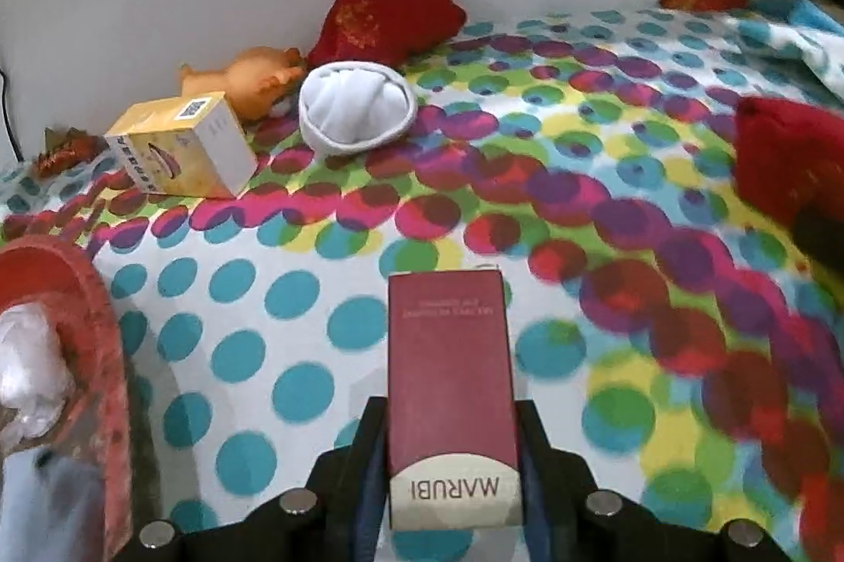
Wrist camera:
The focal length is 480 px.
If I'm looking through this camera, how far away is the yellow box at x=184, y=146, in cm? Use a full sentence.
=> The distance from the camera to the yellow box at x=184, y=146 is 20.2 cm.
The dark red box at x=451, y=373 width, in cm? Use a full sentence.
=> A gripper closing on the dark red box at x=451, y=373 needs an opening of about 2.7 cm.
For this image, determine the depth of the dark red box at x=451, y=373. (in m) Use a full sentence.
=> In this image, the depth of the dark red box at x=451, y=373 is roughly 0.102 m.
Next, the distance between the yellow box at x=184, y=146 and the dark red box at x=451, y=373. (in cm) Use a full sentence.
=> Taking depth into account, the yellow box at x=184, y=146 and the dark red box at x=451, y=373 are 18.7 cm apart.
